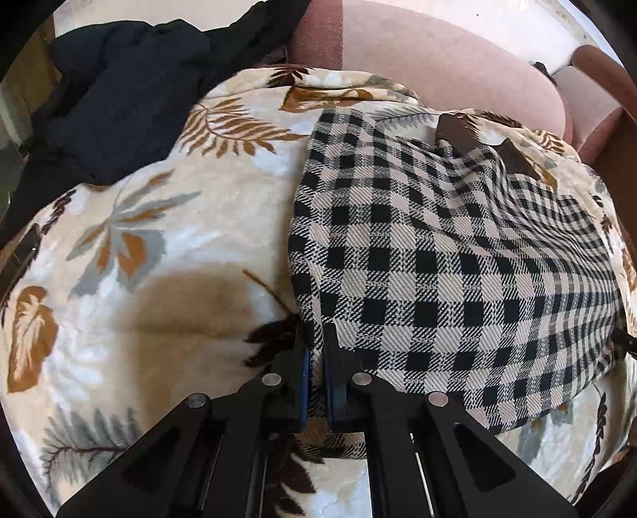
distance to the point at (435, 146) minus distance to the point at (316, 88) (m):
-0.082
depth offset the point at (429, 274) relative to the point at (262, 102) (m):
-0.149
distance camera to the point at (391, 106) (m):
0.319
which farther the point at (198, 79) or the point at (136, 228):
point at (198, 79)
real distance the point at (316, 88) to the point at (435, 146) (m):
0.210
